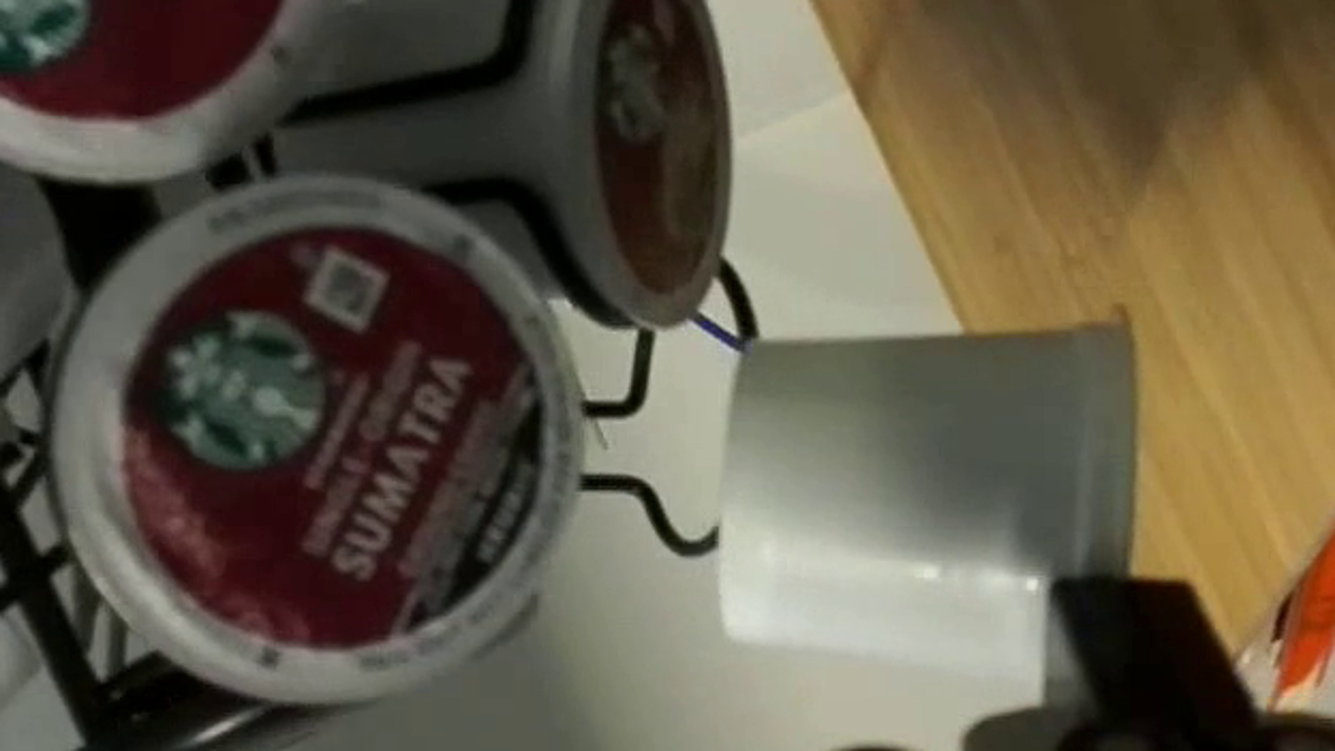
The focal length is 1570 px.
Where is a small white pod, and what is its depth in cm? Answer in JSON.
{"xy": [916, 488], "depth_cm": 17.7}
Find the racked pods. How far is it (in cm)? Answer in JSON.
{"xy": [317, 433], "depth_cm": 15.1}
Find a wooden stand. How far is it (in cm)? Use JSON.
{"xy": [1167, 16], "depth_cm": 26.3}
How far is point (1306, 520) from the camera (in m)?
0.278
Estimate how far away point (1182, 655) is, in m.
0.148
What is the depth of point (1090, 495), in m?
0.173
